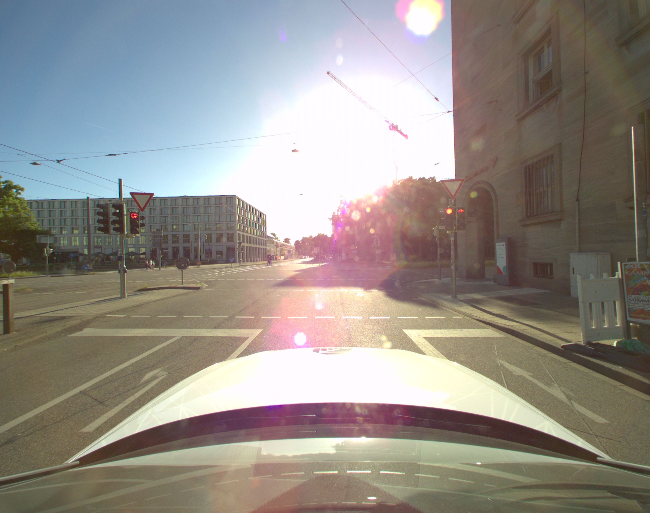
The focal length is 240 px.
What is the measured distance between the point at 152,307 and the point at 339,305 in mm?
5746

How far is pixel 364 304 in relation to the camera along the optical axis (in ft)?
25.6

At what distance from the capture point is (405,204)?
42.6 metres

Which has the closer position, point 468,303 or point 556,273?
point 468,303

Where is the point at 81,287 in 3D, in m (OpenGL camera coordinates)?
(-14.23, -1.86, -13.93)

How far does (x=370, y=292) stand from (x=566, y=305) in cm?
612

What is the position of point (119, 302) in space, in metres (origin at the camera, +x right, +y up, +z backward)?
(-7.13, -1.58, -8.25)

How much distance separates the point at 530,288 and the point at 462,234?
5.54 meters

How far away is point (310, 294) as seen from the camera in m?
9.89

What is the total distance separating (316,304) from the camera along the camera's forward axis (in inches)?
315

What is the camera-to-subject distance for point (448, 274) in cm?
1800

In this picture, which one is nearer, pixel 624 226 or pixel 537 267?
pixel 624 226

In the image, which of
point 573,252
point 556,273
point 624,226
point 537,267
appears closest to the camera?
point 624,226

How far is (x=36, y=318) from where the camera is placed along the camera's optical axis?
6183 mm

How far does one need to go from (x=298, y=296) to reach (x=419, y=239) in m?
44.2

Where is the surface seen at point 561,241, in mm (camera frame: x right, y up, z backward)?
(7511, 447, -7866)

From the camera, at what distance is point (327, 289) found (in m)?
11.4

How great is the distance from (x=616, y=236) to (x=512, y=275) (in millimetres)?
3780

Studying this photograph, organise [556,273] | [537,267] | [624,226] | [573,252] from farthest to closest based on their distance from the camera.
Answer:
[537,267] → [556,273] → [573,252] → [624,226]

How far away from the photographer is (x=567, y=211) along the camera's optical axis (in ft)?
25.1

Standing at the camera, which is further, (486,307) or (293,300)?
(293,300)

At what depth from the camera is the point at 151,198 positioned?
923 cm

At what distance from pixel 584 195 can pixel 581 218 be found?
660mm
